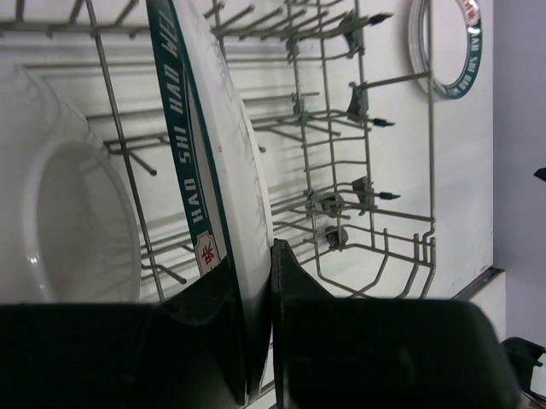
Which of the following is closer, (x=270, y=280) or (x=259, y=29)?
(x=270, y=280)

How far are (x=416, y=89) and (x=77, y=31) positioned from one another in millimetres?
501

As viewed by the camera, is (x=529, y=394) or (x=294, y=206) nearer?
(x=294, y=206)

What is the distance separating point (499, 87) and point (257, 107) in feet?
2.168

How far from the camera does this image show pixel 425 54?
1.664 feet

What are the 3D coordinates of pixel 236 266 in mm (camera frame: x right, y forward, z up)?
(-11, 96, -16)

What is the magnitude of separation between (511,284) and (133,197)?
948 millimetres

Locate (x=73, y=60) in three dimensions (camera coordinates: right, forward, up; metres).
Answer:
(-0.157, 0.256, 0.116)

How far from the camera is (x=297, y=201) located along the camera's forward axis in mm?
433

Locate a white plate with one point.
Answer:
(68,230)

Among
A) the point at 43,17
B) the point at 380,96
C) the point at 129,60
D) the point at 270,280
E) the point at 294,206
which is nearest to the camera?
the point at 270,280

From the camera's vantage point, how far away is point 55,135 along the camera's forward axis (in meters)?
0.161

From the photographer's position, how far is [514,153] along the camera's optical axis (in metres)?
0.763

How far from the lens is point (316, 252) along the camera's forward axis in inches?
18.10

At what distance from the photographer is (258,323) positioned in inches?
3.96

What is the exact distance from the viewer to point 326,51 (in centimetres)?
43.2

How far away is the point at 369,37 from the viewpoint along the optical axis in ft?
1.561

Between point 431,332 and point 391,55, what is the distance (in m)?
0.562
